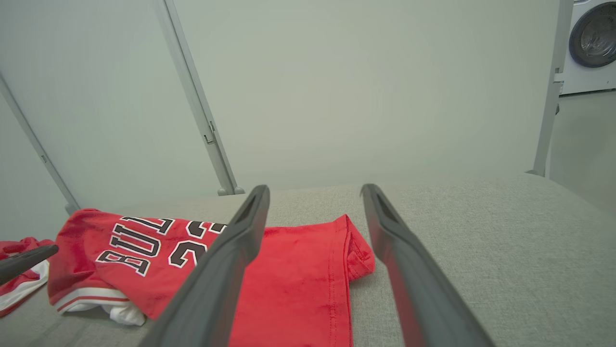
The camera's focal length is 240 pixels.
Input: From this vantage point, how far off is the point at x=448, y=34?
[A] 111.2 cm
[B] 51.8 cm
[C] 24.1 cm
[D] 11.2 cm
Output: B
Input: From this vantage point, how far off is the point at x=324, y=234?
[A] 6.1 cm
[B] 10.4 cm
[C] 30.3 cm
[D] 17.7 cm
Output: C
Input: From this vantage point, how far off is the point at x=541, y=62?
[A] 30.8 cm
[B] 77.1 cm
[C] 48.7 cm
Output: C
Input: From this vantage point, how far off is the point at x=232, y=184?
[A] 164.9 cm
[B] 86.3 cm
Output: B
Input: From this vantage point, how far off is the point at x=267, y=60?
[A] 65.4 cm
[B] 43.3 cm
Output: A
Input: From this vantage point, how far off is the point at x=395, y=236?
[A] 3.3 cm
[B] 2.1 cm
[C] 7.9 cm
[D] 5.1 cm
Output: C
